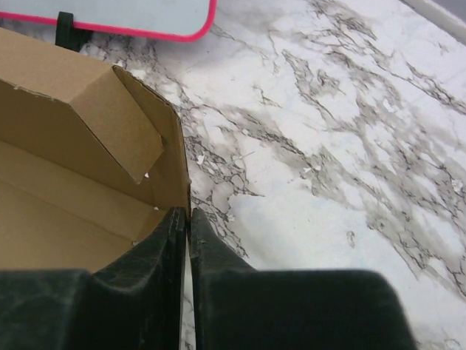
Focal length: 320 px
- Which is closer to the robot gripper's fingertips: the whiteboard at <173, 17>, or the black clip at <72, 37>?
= whiteboard
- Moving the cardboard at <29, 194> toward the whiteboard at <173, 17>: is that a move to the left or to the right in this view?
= right
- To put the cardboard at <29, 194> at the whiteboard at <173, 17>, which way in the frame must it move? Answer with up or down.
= up
